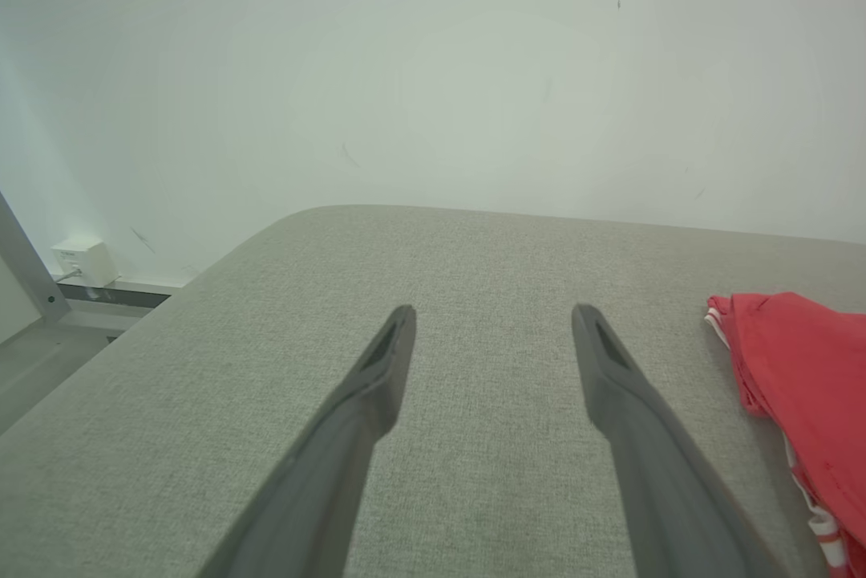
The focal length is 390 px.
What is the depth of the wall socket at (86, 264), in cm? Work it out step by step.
True size ≈ 11.3 cm
Endpoints: (73, 238), (97, 287)
Size in pixels = √((97 - 73)² + (287 - 238)²) = 55 px
Depth = focal length × true size / size in pixels = 390 × 11.3 / 55 = 80.1 cm
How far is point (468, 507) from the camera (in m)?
0.19
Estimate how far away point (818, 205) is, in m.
0.63
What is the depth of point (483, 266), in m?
0.36
